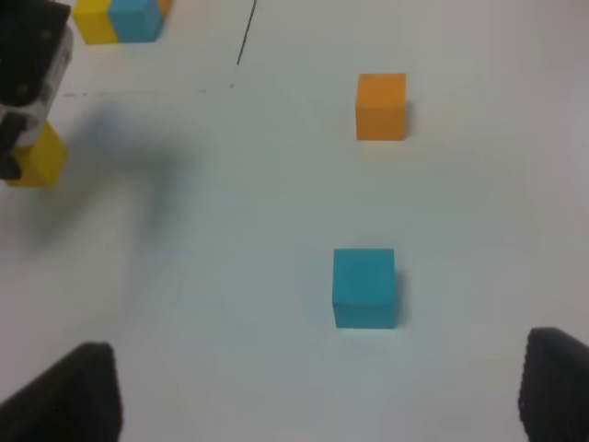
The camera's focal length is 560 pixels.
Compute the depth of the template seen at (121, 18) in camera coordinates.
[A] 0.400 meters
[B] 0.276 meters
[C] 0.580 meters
C
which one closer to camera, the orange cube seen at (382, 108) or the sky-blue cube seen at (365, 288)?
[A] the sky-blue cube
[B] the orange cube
A
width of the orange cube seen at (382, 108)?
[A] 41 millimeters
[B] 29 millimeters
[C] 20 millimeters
A
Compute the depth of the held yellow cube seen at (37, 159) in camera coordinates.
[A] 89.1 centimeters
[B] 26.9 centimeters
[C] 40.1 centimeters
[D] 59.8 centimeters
C
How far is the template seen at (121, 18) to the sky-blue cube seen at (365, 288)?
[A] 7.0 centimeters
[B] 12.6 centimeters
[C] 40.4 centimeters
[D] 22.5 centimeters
C
